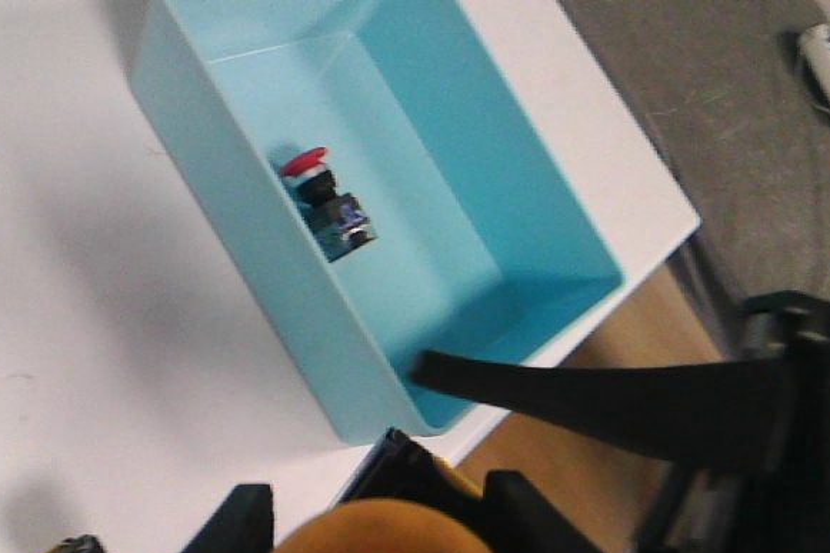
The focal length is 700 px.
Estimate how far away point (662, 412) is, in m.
0.162
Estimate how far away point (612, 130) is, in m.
0.835
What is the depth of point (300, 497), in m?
0.484
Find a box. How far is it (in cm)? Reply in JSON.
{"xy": [487, 257], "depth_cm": 64.9}
